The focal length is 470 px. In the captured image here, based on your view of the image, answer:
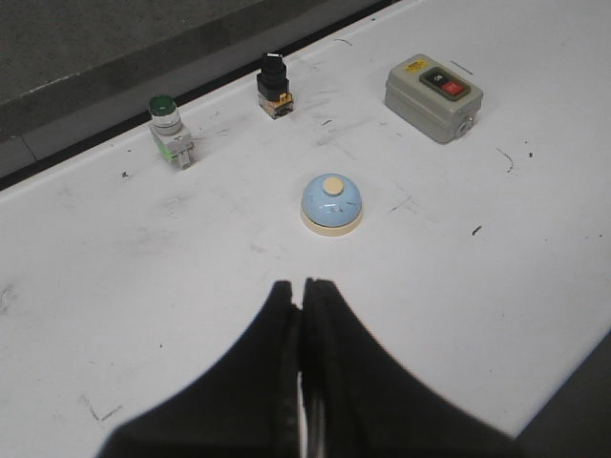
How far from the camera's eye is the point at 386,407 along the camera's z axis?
0.219ft

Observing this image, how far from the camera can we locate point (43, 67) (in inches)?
18.13

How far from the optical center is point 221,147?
0.529 meters

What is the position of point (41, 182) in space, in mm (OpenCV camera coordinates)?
(-278, -26, 495)

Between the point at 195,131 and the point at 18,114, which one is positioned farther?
the point at 195,131

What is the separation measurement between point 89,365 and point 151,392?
5.8cm

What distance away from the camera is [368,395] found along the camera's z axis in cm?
7.0

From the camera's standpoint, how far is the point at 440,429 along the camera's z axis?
2.42 inches

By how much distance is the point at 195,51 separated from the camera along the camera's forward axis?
1.725ft

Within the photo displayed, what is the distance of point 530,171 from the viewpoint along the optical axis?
51.0 cm

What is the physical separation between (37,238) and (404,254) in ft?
1.157

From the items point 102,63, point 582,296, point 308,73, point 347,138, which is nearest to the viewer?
point 582,296

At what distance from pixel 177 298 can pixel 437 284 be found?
0.235m

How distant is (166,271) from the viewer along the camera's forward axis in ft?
1.425

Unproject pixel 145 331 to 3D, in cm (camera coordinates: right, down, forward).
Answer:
(-13.6, 10.5, 39.9)

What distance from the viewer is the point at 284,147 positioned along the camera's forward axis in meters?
0.531

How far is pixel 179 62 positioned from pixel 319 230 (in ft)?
0.813

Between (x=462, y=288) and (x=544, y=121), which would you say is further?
(x=544, y=121)

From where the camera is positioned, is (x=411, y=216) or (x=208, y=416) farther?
(x=411, y=216)

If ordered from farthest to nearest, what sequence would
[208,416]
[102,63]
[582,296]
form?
[102,63] > [582,296] > [208,416]

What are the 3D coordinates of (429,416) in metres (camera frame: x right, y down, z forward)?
(0.017, 0.029, 0.065)

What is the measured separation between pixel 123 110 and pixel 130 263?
0.193m

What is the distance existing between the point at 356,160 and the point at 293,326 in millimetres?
427
